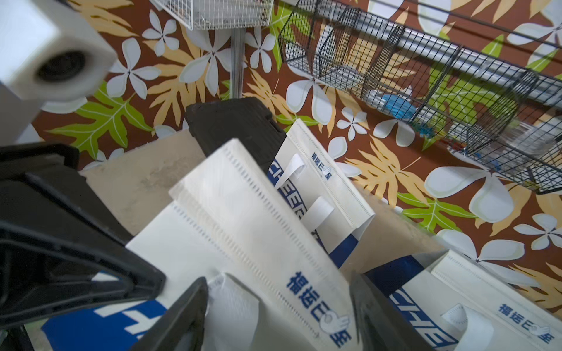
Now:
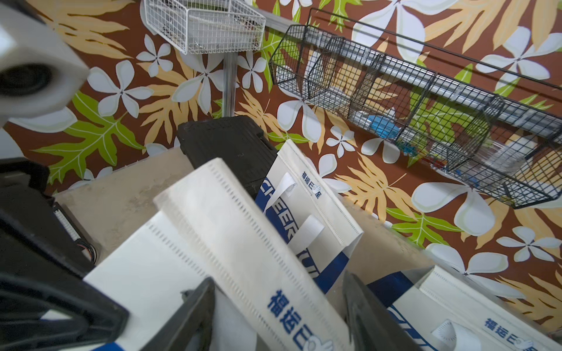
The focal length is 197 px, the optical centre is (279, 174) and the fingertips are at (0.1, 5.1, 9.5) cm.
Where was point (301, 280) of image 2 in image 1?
[320, 263]
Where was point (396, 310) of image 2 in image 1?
[405, 292]
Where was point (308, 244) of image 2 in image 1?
[317, 225]
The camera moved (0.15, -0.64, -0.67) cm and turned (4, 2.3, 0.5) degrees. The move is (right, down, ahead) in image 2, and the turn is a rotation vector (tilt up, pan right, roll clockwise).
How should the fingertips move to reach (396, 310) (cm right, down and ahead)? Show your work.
Match in image 1: (405, 292)
Lens distortion: small
With the camera's turn undone = (405, 292) rotated by (-4, -2.3, -0.5) degrees = (401, 307)
Parallax in x = 401 - 396 = 5 px, too small to triangulate
Estimated depth: about 27.3 cm
Right of the camera: about 16.2 cm
Down from the camera: about 17.5 cm
Offset = (right, down, depth) - fingertips = (16.2, 17.5, 27.3) - (0.1, 5.1, 9.5) = (16.1, 12.4, 17.8) cm
Between the fingers? no
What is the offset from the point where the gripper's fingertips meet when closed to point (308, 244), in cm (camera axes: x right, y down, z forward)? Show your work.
Match in image 1: (317, 225)
Lens distortion: small
With the camera's turn undone = (317, 225) rotated by (-4, -2.3, -0.5) degrees = (310, 239)
Parallax in y = 239 - 244 = -5 px, too small to triangulate
Estimated depth: about 28.4 cm
Right of the camera: about 4.1 cm
Down from the camera: about 9.3 cm
Offset = (right, down, depth) - fingertips = (4.1, 9.3, 28.4) - (0.1, 5.1, 9.5) = (4.0, 4.2, 18.9) cm
Between the fingers? no
